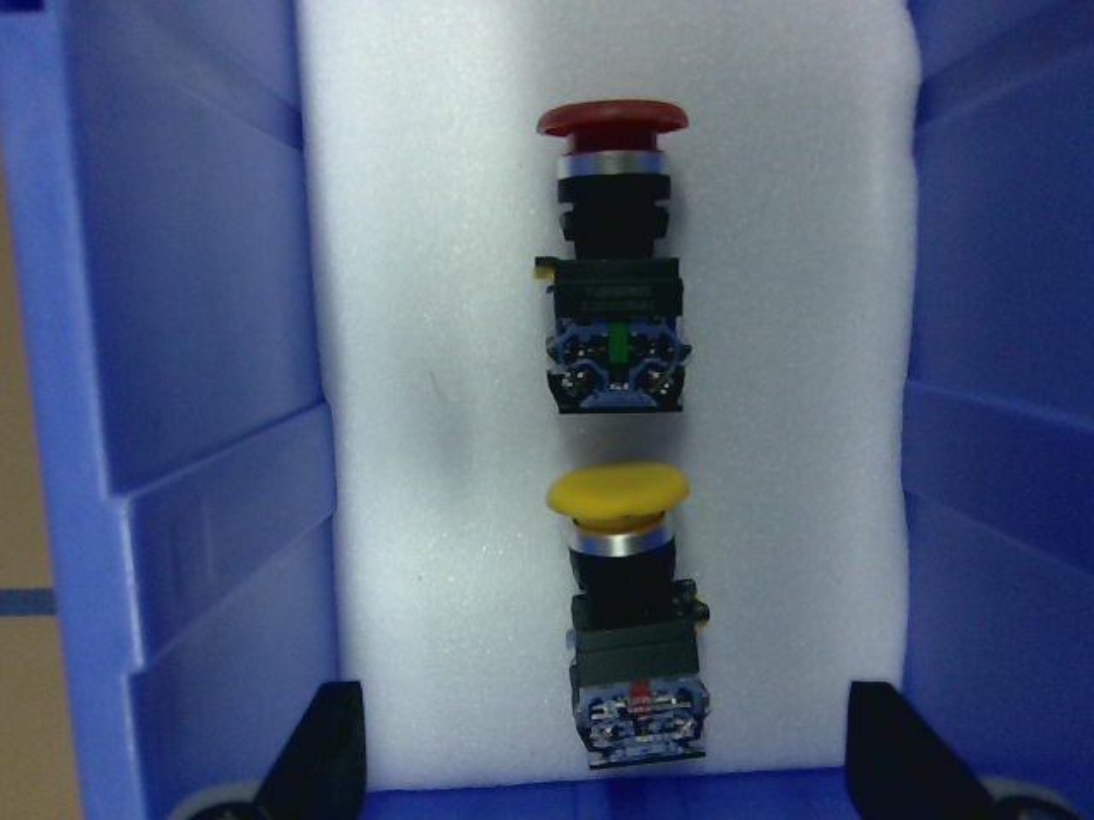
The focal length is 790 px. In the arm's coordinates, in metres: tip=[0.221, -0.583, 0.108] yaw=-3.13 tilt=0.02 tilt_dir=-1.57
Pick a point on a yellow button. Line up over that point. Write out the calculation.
Yellow button: at (605, 496)
Spot straight below the gripper: (599, 609)
Error right in the image ≈ 0.002 m
Error up in the image ≈ 0.030 m
Image right, in the arm's axes = (cos(yaw), sin(yaw)) = (cos(-3.13), sin(-3.13)) = (-1.000, -0.012)
Image up, in the arm's axes = (-sin(yaw), cos(yaw)) = (0.012, -1.000)
Move = error right · image right + error up · image up = 0.002 · (-1.000, -0.012) + 0.030 · (0.012, -1.000) = (-0.002, -0.030) m
Target = tip + move = (0.221, -0.583) + (-0.002, -0.030) = (0.219, -0.613) m
Length of the move = √((-0.002)² + (-0.030)²) = 0.030 m
Lined up already (within 0.02 m)? 0.030 ≥ 0.02, so no
